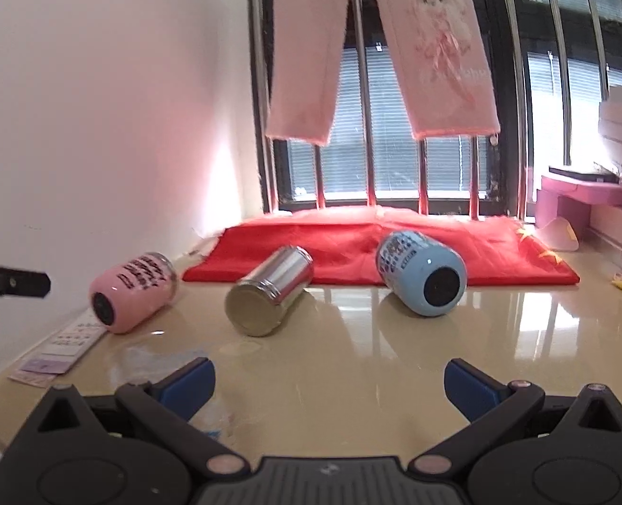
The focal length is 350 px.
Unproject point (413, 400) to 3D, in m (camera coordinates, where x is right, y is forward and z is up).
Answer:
(0.080, 0.253, -0.117)

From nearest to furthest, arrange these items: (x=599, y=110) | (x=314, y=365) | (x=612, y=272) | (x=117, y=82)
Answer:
(x=314, y=365), (x=612, y=272), (x=117, y=82), (x=599, y=110)

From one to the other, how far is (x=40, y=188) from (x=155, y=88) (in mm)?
356

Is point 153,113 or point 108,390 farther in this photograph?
point 153,113

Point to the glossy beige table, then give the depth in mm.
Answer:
[353, 362], 315 mm

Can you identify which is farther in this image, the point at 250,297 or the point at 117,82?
the point at 117,82

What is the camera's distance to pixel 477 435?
6.1 cm

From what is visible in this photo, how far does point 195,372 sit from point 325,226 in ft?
1.900

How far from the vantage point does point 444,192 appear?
87.8 cm

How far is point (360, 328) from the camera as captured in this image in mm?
378

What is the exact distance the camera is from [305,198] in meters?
0.988

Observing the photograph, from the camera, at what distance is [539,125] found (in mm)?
765

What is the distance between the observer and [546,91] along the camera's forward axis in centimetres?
72.3

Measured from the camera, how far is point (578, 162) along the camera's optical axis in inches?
27.12

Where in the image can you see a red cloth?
[377, 248]

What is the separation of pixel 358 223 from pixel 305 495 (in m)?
0.645

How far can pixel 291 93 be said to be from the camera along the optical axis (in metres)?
0.759

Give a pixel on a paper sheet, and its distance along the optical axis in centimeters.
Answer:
(63,343), 37.8 centimeters

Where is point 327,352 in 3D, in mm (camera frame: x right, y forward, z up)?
(16, 339, -98)

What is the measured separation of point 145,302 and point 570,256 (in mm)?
712
